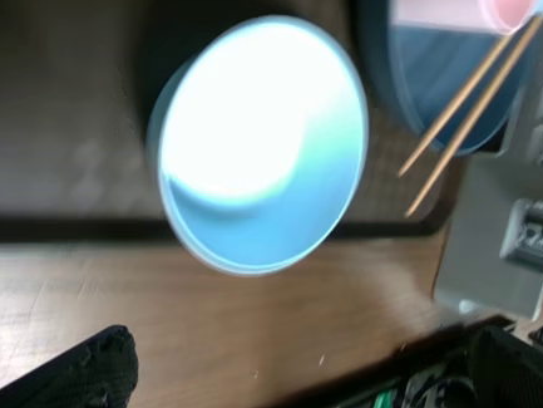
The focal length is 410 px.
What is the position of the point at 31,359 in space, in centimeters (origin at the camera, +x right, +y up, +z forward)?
(-11.2, -7.3, 19.8)

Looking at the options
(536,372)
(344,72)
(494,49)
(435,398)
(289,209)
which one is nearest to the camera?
(536,372)

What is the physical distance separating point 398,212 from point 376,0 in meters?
0.18

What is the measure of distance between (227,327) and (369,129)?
17.2 cm

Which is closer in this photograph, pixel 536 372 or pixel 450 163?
pixel 536 372

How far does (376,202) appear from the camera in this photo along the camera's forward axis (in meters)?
0.33

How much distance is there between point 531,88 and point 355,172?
24.7cm

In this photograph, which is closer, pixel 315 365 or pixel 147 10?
pixel 147 10

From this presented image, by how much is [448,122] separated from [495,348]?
0.23 meters

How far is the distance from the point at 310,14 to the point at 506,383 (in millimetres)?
226

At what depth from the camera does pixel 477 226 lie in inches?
15.45

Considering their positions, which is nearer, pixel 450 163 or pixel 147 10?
pixel 147 10

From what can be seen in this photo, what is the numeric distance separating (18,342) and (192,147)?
120 mm

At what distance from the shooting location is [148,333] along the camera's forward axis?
23.2cm

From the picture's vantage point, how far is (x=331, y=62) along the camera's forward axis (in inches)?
8.00

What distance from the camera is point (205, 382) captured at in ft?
0.87

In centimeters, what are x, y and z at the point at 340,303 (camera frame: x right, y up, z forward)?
(5.7, -8.2, 33.2)

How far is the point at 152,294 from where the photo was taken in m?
0.23

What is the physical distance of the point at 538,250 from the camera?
1.170 ft

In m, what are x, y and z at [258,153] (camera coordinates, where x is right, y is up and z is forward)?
(-0.007, 0.029, 0.235)

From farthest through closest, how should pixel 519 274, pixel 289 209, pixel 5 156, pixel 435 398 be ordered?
pixel 435 398 → pixel 519 274 → pixel 289 209 → pixel 5 156

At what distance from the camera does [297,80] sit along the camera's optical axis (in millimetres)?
217

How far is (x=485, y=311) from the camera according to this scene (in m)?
0.52
